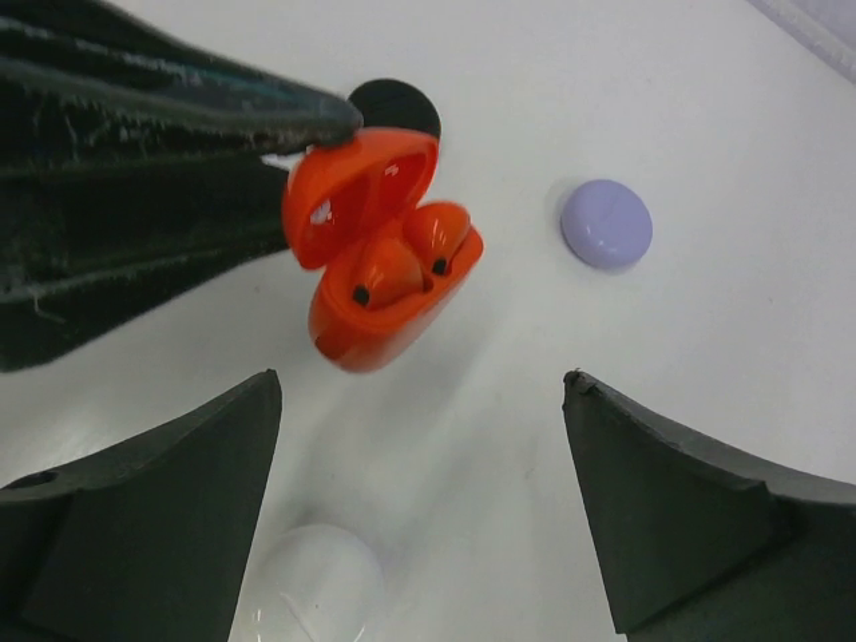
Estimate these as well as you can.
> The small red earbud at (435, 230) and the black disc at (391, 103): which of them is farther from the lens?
the black disc
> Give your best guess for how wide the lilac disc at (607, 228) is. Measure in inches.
1.8 in
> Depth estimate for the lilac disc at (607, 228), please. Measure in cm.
26.2 cm
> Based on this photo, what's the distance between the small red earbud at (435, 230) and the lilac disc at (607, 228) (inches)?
6.9 in
